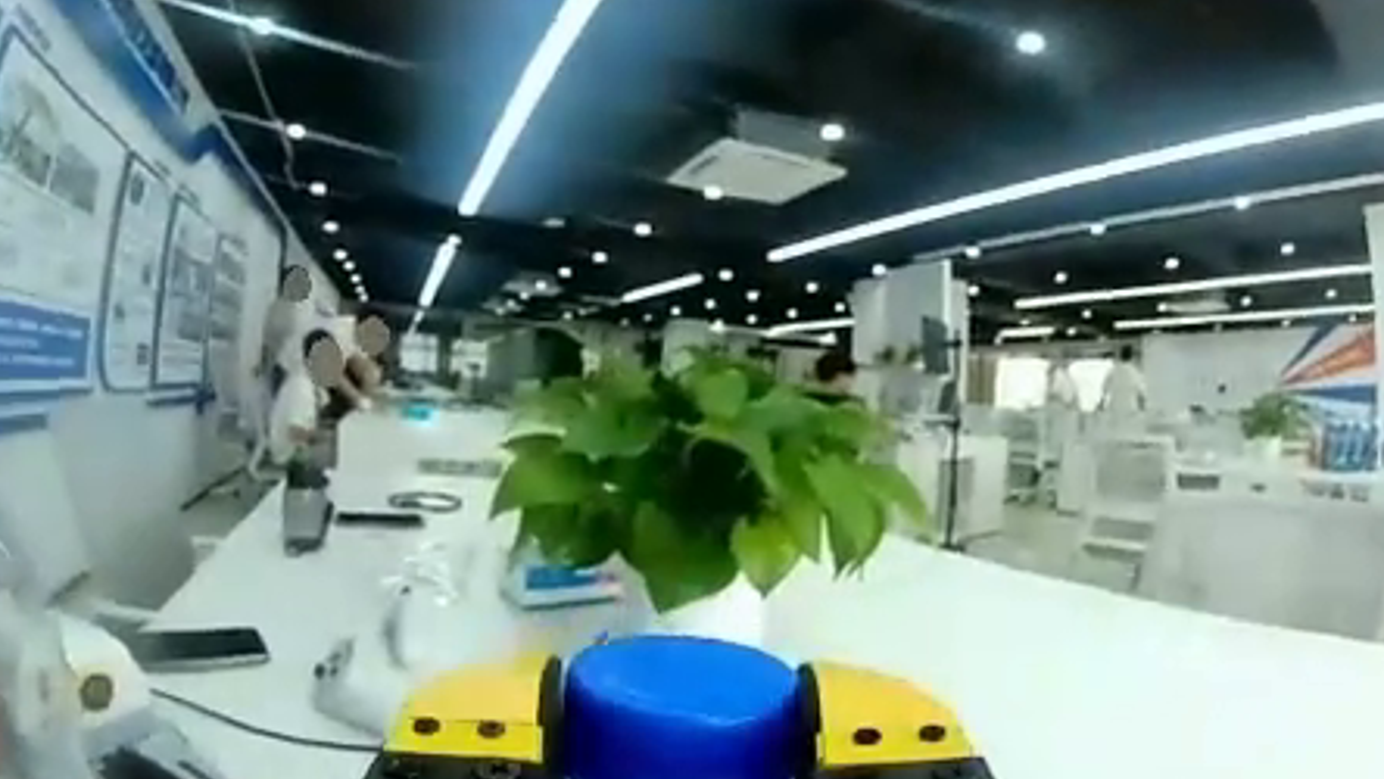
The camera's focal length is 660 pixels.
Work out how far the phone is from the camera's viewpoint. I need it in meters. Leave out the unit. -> 0.42
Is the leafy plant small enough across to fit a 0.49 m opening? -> Yes.
